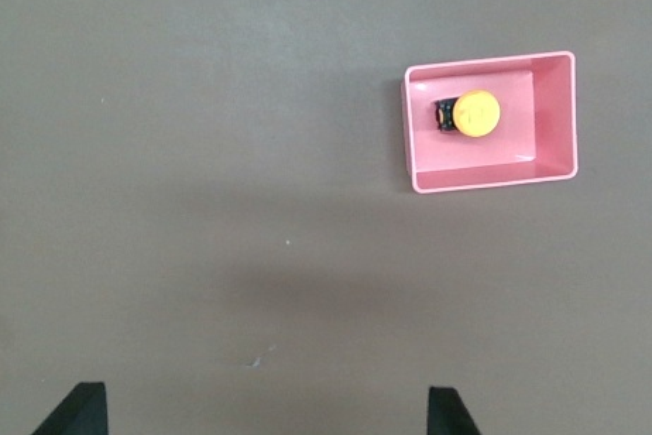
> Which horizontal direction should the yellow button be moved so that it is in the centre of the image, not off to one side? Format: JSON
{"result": "left"}
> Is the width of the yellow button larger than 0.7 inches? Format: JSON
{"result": true}
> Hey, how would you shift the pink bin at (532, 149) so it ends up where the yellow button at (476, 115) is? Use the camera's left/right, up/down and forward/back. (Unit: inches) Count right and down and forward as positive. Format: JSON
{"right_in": -3.2, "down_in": -0.8, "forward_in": -3.3}
